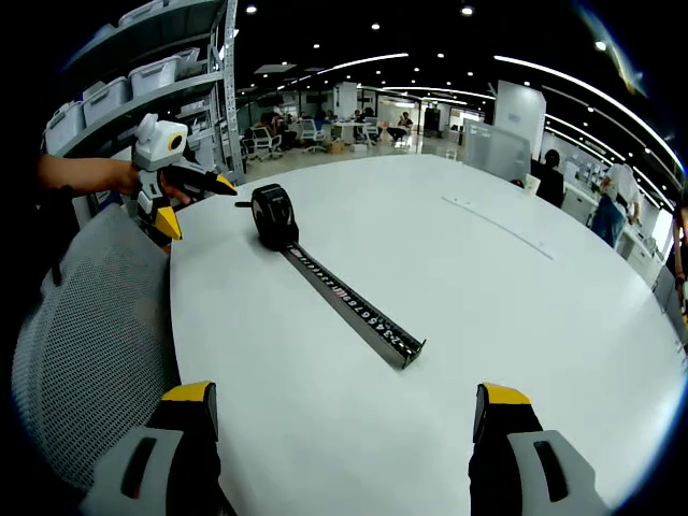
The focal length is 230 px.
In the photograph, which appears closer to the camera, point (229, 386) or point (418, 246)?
point (229, 386)

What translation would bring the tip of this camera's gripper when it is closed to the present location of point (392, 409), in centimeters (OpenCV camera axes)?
(3.3, 4.4, 2.9)

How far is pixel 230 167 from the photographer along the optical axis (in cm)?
95.2

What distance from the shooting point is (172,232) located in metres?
0.203

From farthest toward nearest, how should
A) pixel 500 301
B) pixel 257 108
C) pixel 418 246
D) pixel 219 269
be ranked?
pixel 257 108, pixel 418 246, pixel 219 269, pixel 500 301

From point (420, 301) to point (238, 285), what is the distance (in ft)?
0.718

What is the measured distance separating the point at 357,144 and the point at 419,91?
119.51 inches

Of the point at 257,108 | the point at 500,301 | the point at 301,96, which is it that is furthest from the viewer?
the point at 301,96

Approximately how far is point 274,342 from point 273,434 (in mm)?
88

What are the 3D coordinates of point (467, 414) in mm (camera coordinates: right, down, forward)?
(100, 116, 144)

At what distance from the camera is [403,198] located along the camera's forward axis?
1.565 feet

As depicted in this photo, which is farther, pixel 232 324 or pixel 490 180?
pixel 490 180

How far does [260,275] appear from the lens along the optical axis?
275mm

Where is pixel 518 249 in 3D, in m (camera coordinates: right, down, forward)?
(0.324, -0.046, 0.337)

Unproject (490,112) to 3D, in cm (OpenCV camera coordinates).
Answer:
(342.8, -384.7, 354.4)

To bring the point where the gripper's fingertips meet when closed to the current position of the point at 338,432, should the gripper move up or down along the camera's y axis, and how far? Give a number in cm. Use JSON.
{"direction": "down", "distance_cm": 5.6}

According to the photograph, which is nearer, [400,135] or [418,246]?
[418,246]

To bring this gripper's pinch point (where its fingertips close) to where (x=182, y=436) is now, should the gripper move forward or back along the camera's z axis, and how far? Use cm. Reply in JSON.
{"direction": "back", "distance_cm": 7.3}

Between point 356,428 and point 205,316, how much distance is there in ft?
0.644

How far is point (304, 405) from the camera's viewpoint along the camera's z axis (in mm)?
156

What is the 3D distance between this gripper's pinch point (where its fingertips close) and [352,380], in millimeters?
56

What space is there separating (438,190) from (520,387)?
1.690 feet

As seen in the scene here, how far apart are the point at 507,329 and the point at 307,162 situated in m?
3.872

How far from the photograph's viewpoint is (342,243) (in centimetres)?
32.9

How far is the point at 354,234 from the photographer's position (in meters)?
0.349

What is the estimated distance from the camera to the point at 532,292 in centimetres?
25.0

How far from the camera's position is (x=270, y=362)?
18.4 cm
